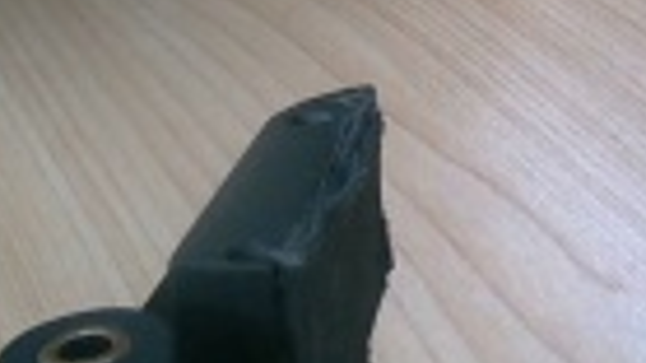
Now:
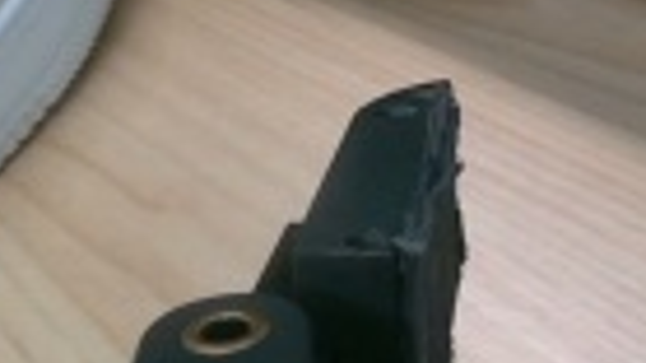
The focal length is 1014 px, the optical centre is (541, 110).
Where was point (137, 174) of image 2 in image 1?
[582, 233]
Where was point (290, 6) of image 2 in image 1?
out of view
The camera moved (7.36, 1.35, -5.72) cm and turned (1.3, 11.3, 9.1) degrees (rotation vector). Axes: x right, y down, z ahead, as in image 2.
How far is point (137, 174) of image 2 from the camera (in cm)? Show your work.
Match in image 1: (582, 233)
Lens distortion: small
Without the rotation = (582, 233) rotated by (-1.3, -11.3, -9.1) degrees = (403, 266)
Shift in x = 403 − 137 = 266 px
Pixels from centre = 403 − 541 = -138 px
Depth = (focal length × move right − pixels from centre × move ahead) / shift = (1014 × 7.36 − (-138) × (-5.72)) / 266 = (7463.04 − 789.36) / 266 = 6673.68 / 266 = 25.1 cm
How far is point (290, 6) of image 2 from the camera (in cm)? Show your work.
Match in image 1: out of view, so can't triangulate
Depth by eye ≈ 27.5 cm
